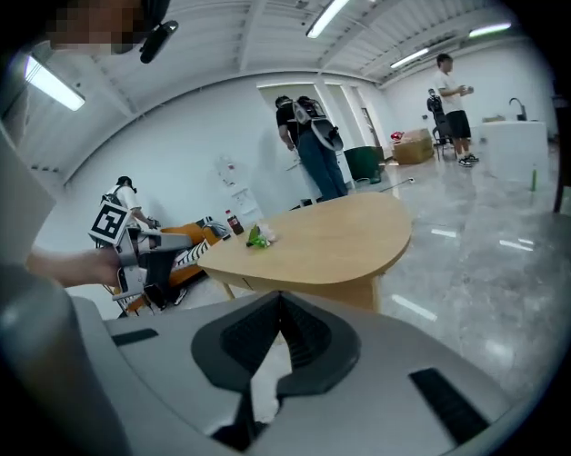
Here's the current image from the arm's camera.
Q1. What distance separates pixel <203, 131> from pixel <268, 167> in centimetres? Reply in plain English.
A1. Measured point to point, pixel <203, 131> and pixel <268, 167> are 122 centimetres apart.

Q2. whats closer to the camera the tabletop at <331, 237> or pixel <199, 121>
Reply in plain English.
A2. Between the tabletop at <331, 237> and pixel <199, 121>, the lens is nearest to the tabletop at <331, 237>.

Q3. Depth reading at pixel <257, 243> in centimetres? Reply in plain English.
A3. Looking through the camera, pixel <257, 243> is about 48 centimetres away.

Q4. Estimate the camera's range to pixel <268, 167>. Measure in centimetres. Reply in plain English.
A4. The z-distance from the camera to pixel <268, 167> is 217 centimetres.

Q5. How much more remote from the camera is pixel <371, 177> than pixel <354, 253> in centimetres? Reply in plain English.
A5. Along the optical axis, pixel <371, 177> is offset behind pixel <354, 253> by 184 centimetres.

Q6. Looking at this photo, what's the depth of pixel <203, 131> in centimetres? Reply in plain English.
A6. Along the camera's viewing axis, pixel <203, 131> is 167 centimetres out.

Q7. From where this photo was taken, how far away is pixel <292, 186> in centimetres? Reply in plain English.
A7. Relative to the camera, pixel <292, 186> sits at a depth of 238 centimetres.

Q8. Tell me the distance between the tabletop at <331, 237> and pixel <199, 121>. Measure in centimetres. Reply in plain English.
A8. The distance of the tabletop at <331, 237> from pixel <199, 121> is about 258 centimetres.

